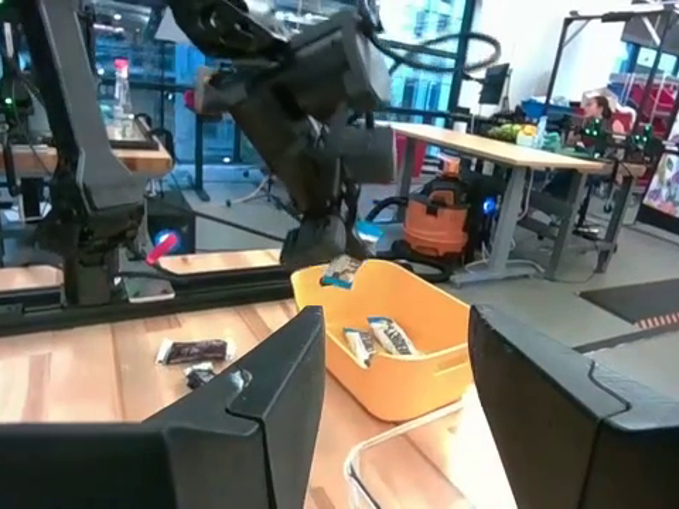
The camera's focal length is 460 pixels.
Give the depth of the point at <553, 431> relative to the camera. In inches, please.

2.7 in

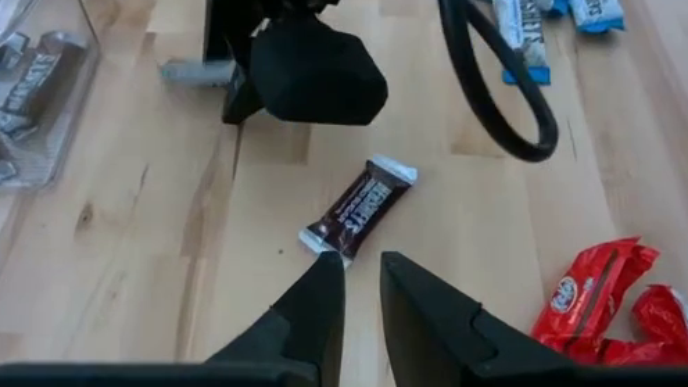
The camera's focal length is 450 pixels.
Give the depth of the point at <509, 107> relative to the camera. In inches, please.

11.8 in

